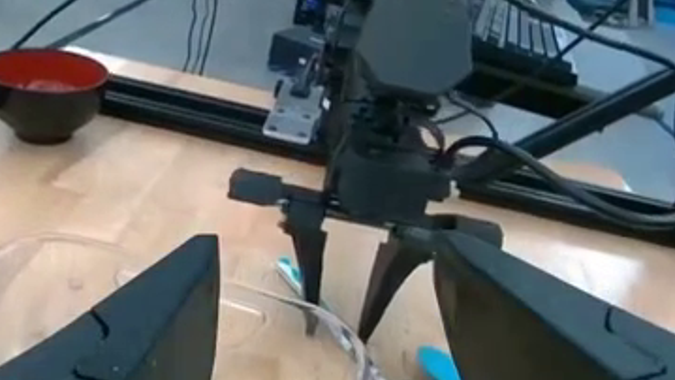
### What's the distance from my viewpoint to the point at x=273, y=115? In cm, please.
66.6

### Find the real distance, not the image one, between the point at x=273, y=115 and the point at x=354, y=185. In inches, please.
13.2

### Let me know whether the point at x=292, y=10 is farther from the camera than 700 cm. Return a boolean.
false

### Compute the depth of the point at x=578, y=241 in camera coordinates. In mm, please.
624

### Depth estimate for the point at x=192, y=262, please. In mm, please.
90

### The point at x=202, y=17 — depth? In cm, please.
119.2

